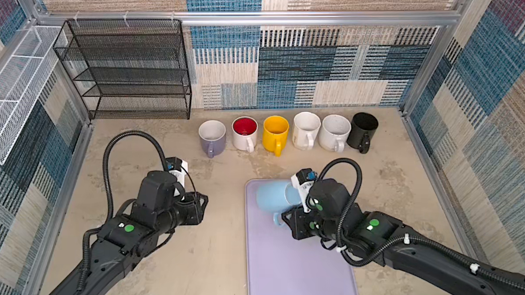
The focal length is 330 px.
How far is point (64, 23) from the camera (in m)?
0.929
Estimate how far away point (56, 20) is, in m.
0.946
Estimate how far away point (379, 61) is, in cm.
112.1
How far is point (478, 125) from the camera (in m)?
0.915
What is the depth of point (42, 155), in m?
0.990
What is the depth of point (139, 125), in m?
1.212
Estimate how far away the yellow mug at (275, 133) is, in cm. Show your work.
Actual size ≈ 12.8 cm
Edge pixels: (273, 152), (277, 114)
Size in the image = √((277 - 273)² + (152 - 114)²) = 38 px
Distance from the camera = focal length × actual size / size in the image = 330 × 12.8 / 38 = 111.2 cm
